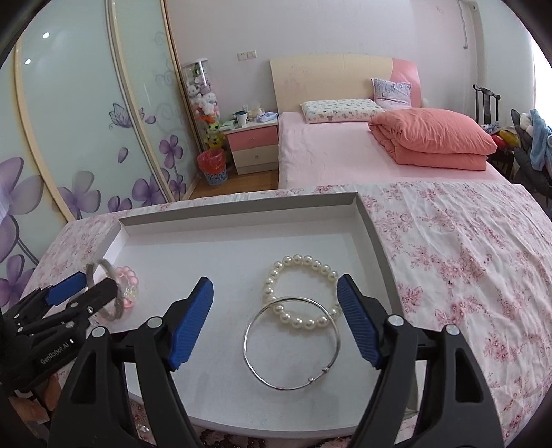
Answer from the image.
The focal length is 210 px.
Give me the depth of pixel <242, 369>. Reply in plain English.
Relative to the camera, pixel <242, 369> sits at a depth of 12.7 cm.
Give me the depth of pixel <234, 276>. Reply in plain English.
Relative to the camera, pixel <234, 276> sits at a depth of 19.4 cm.
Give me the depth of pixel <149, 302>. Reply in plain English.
Relative to the camera, pixel <149, 302> sits at a depth of 18.1 cm.
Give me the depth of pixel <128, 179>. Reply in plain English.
Relative to the camera, pixel <128, 179> sits at a depth of 108.8 cm.
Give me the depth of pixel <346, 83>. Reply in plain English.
Relative to the camera, pixel <346, 83> sits at a depth of 157.1 cm.
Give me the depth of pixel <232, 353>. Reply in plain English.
Relative to the camera, pixel <232, 353> sits at a depth of 13.8 cm.
